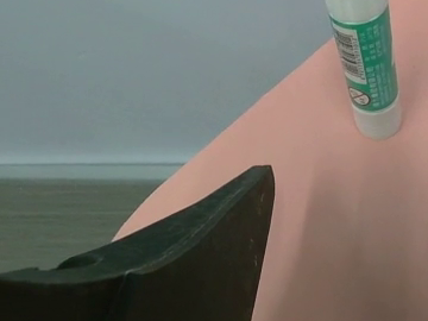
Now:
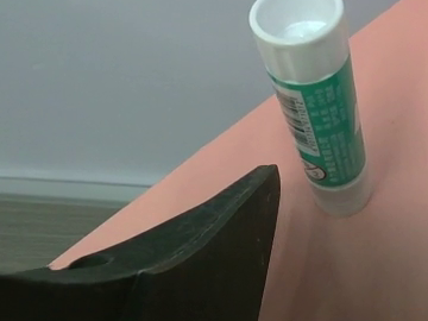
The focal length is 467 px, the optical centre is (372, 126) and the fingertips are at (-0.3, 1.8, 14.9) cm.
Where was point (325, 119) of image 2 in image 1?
[372, 52]
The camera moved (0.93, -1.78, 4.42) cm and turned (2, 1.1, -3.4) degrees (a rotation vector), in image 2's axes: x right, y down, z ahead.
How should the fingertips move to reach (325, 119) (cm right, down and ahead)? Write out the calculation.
In image 1: (372, 52)
Lens distortion: small
Corrected for the turn = (372, 52) rotated by (-2, -1.1, 3.4) degrees = (367, 68)
Parallax in y = 68 − 119 = -51 px
Pixels from centre = 68 − 126 = -58 px
Depth = (focal length × move down − pixels from centre × move ahead) ÷ parallax = (467 × (-1.78) − (-58) × 4.42) ÷ (-51) = (-831.26 − (-256.36)) ÷ (-51) = -574.9 ÷ (-51) = 11.3 cm
Right of the camera = (x − centre x) × depth ÷ focal length = (325 − 372) × 11.3 ÷ 467 = -1.1 cm
Down from the camera = (y − centre y) × depth ÷ focal length = (119 − 126) × 11.3 ÷ 467 = -0.2 cm
Offset = (right, down, depth) − fingertips = (-1.1, -0.2, 11.3) − (-0.3, 1.8, 14.9) = (-0.8, -2.0, -3.6) cm
Is that point where the fingertips would close? no
